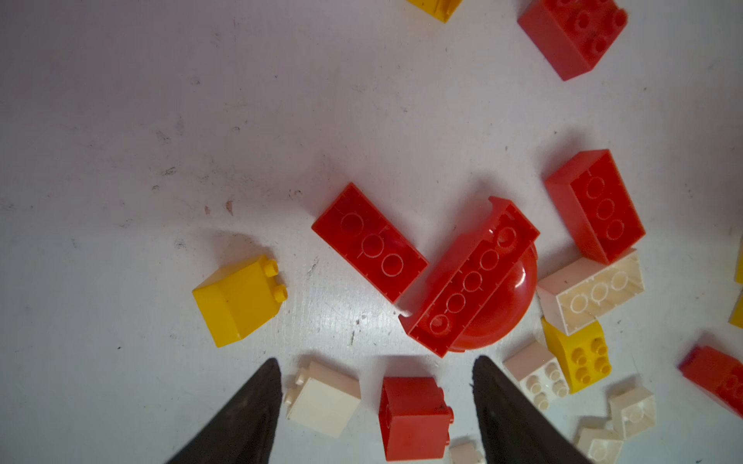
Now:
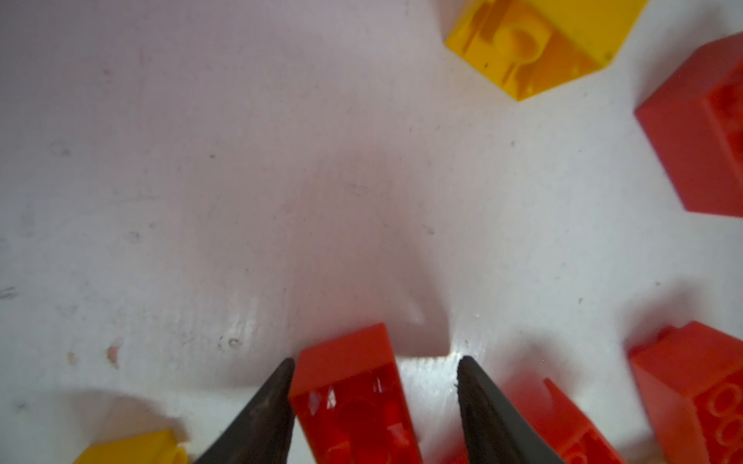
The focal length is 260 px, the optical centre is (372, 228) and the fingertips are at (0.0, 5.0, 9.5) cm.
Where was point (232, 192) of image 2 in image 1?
[288, 97]
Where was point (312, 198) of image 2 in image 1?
[333, 96]
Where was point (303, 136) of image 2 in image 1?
[324, 59]
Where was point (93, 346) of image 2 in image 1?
[218, 201]
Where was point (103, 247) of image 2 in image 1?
[220, 138]
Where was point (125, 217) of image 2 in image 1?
[231, 118]
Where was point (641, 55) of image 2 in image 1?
out of view
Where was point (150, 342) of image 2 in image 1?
[250, 196]
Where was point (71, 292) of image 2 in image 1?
[205, 167]
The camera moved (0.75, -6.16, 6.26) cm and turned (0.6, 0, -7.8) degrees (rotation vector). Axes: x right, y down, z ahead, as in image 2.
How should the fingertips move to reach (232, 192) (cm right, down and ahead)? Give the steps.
Match in image 1: (288, 97)
Lens distortion: small, but non-square pixels can throw off triangulation
Depth ≈ 8.2 cm
Right of the camera = (x − centre x) × depth / focal length = (232 − 372) × 8.2 / 260 = -4.4 cm
Down from the camera = (y − centre y) × depth / focal length = (192 − 228) × 8.2 / 260 = -1.1 cm
Offset = (right, down, depth) − fingertips = (-4.4, -1.1, 8.2) − (0.0, 5.0, 9.5) = (-4.4, -6.1, -1.3) cm
Between the fingers? no
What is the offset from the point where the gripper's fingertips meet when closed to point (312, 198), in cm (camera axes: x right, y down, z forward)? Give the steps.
Match in image 1: (333, 96)
Lens distortion: small, but non-square pixels can throw off triangulation
Depth ≈ 8.6 cm
Right of the camera = (x − centre x) × depth / focal length = (312 − 372) × 8.6 / 260 = -2.0 cm
Down from the camera = (y − centre y) × depth / focal length = (198 − 228) × 8.6 / 260 = -1.0 cm
Offset = (right, down, depth) − fingertips = (-2.0, -1.0, 8.6) − (0.0, 5.0, 9.5) = (-2.0, -6.0, -0.9) cm
Between the fingers? no
